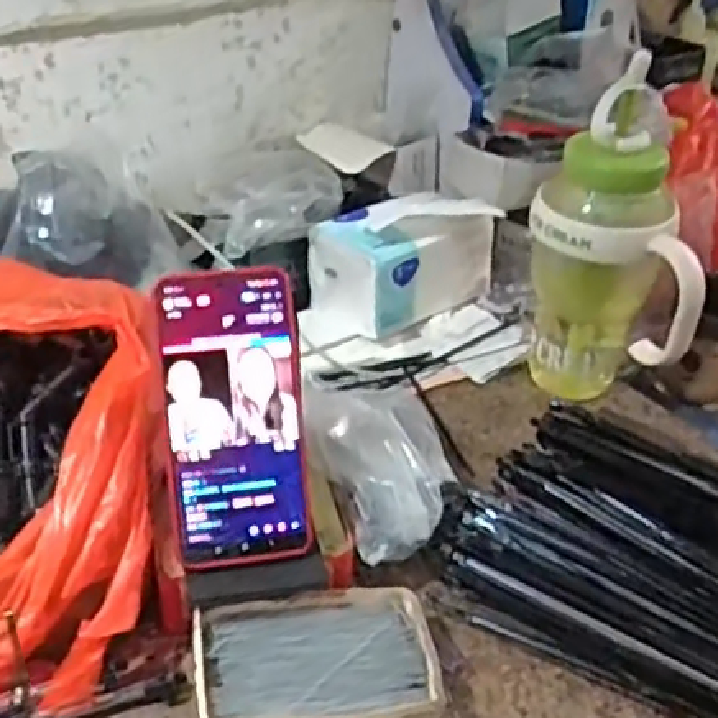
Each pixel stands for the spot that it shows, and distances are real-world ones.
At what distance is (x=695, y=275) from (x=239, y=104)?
45.4 centimetres

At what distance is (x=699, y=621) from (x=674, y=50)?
26.33 inches

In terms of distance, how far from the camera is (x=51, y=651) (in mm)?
495

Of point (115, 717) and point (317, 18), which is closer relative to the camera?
point (115, 717)

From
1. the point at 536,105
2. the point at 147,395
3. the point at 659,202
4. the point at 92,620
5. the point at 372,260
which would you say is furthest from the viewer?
the point at 536,105

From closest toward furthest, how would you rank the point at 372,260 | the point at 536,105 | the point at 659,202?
1. the point at 659,202
2. the point at 372,260
3. the point at 536,105

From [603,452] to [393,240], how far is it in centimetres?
24.7

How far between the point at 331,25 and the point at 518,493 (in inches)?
20.33

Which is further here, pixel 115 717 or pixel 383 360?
pixel 383 360

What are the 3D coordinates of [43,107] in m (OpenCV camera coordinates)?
(-0.264, -0.210, 0.778)

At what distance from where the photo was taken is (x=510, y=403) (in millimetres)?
780

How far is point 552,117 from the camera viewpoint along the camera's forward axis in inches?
33.99

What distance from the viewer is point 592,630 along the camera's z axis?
0.560 m

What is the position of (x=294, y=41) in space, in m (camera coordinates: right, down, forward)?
(-0.061, -0.303, 0.896)

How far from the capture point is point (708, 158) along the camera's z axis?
36.68 inches

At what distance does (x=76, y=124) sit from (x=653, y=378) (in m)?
0.572

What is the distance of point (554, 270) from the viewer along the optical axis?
727 mm

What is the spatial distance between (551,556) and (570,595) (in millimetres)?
29

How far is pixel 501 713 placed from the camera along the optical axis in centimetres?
52.3

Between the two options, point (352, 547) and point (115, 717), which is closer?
point (115, 717)

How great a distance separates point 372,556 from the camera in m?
0.564

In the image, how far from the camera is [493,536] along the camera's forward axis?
60.8 centimetres

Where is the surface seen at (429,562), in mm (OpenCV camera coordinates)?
(46, 132, 601)
